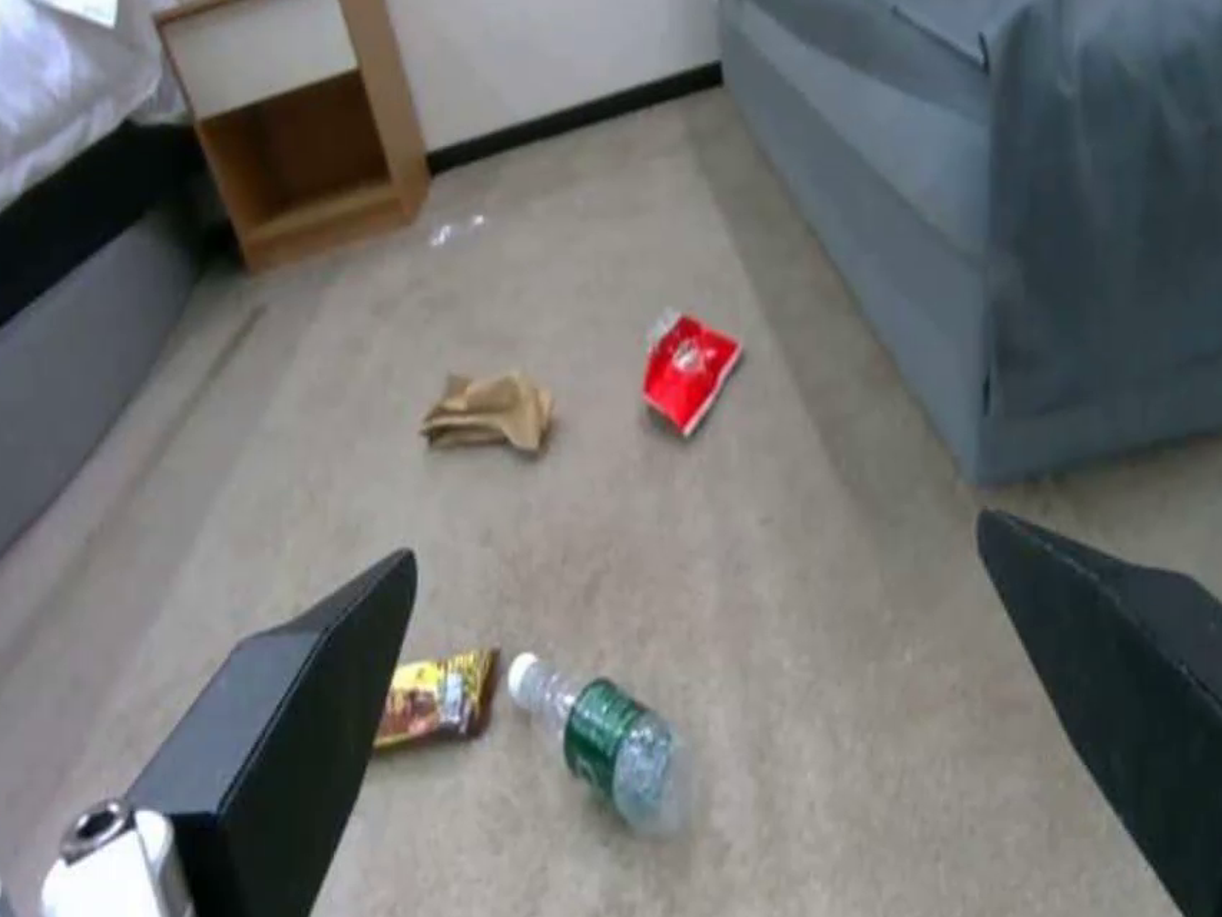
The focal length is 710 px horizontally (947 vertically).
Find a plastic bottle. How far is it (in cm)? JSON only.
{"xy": [622, 748], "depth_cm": 47.8}
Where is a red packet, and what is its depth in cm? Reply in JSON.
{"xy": [694, 358], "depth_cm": 87.5}
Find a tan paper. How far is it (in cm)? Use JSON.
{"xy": [507, 409], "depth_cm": 87.8}
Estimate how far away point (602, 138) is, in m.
1.816
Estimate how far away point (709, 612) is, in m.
0.638
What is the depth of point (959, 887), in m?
0.434
